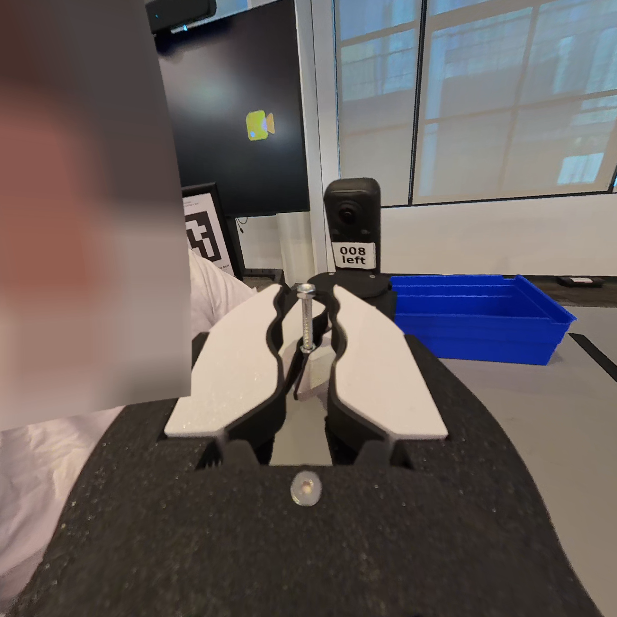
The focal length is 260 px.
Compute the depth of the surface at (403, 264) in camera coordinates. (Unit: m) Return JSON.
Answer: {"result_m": 2.851}
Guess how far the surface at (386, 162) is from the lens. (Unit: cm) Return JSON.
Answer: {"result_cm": 254.3}
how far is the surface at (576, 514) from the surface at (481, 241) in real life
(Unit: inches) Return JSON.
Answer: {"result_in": 110.5}
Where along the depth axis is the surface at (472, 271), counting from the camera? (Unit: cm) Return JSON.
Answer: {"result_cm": 267.4}
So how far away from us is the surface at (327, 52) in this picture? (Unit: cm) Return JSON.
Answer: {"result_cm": 225.7}
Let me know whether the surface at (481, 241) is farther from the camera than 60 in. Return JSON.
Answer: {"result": true}
